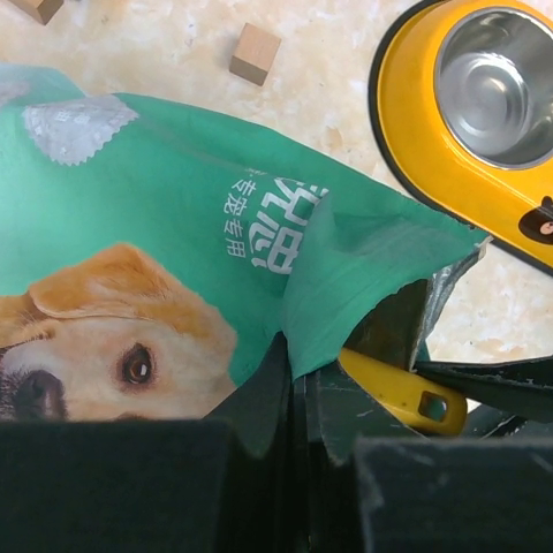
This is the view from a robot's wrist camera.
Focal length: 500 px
the wooden cube seen at (252, 58) how wide 1.1 in
Could you work out the distance between the wooden cube seen at (252, 58) and the yellow double bowl seen at (527, 137)? 10.2 in
Estimate how far from the lens the wooden cube seen at (252, 58) is. 15.2 in
